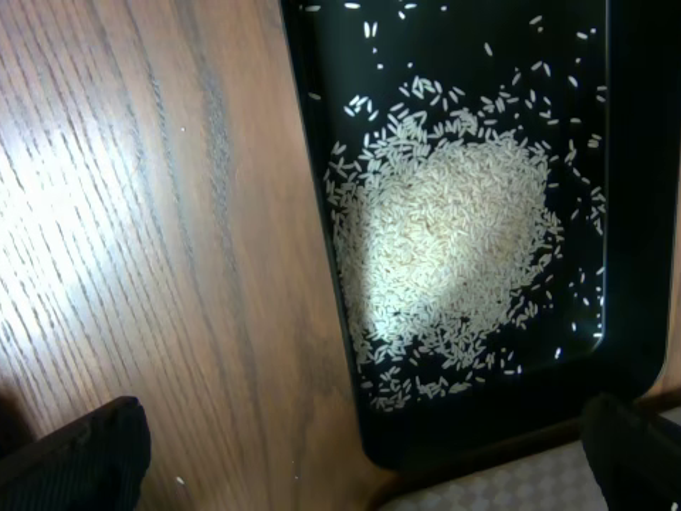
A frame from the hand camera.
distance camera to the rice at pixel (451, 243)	258 mm
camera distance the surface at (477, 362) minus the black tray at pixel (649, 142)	45 mm
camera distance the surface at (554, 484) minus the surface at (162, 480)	56 mm
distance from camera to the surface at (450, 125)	239 mm
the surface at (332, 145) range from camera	232 mm
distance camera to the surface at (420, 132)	238 mm
